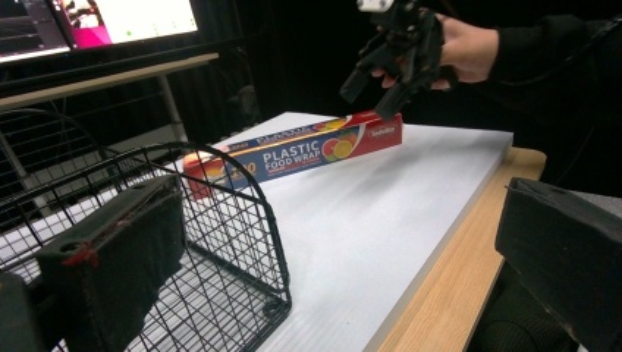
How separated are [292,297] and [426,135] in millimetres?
391

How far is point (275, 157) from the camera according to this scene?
1.536 ft

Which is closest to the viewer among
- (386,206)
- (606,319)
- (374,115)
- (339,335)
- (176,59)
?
(606,319)

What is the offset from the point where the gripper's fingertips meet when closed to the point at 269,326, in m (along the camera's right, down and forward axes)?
(-0.042, 0.107, 0.128)

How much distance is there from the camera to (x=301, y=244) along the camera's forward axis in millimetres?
334

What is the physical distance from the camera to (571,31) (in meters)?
0.338

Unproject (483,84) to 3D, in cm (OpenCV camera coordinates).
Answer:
(22.3, -11.9, 40.9)

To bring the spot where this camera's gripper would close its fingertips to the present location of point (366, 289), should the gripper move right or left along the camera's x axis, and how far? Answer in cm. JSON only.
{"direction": "right", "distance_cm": 3.7}

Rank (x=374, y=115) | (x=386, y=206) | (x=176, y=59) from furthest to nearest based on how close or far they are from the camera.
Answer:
(x=176, y=59)
(x=374, y=115)
(x=386, y=206)

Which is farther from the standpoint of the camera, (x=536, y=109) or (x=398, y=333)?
(x=536, y=109)

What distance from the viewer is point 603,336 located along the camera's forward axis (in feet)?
0.204

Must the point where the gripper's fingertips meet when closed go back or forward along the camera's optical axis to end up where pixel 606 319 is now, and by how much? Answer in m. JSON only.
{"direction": "back", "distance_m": 0.052}

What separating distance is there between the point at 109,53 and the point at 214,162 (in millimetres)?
1701

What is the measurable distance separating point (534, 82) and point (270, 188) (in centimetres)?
35.3

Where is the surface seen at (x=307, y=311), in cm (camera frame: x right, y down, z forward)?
(-0.3, 10.9, 25.6)

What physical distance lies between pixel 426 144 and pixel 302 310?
1.181ft

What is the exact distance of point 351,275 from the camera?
0.285 metres

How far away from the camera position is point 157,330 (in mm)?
256

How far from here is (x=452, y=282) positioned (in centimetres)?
28.1

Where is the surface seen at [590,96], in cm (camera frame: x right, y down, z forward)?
(30.7, -8.8, 34.7)

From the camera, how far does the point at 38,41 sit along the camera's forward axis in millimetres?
1575

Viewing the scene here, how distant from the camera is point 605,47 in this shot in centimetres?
33.1

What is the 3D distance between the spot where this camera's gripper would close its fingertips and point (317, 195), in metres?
0.306

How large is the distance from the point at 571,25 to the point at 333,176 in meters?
0.319

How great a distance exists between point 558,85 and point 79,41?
2.020 metres

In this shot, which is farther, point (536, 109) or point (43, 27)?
point (43, 27)

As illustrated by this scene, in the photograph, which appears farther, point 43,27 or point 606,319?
point 43,27
